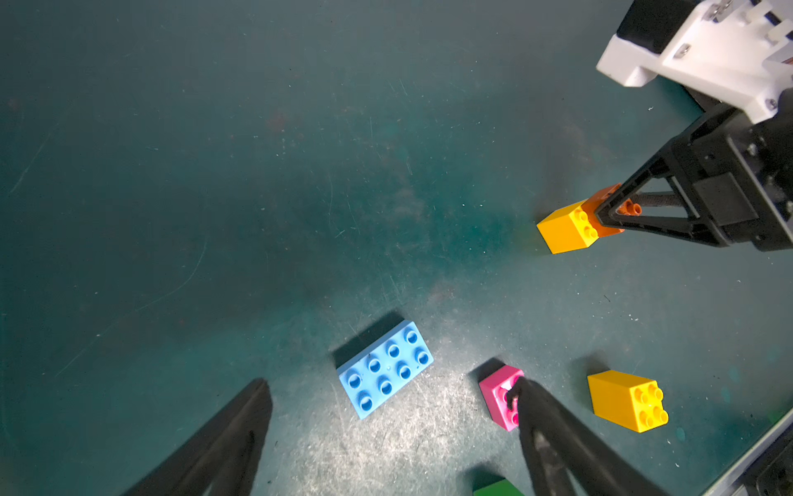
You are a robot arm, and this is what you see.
Operator: How far is the pink brick seen at (498, 395) from where the picture was taken? Reply in plain English.
Robot: It's about 0.212 m away.
Operator: Camera view: the pink brick seen at (498, 395) left or right of the gripper? Reply in plain English.
Robot: Hmm, right.
Operator: Straight-line distance, gripper fingertips to the longer blue brick seen at (385, 369)? Reply in plain English.
Robot: 0.100 m, roughly.
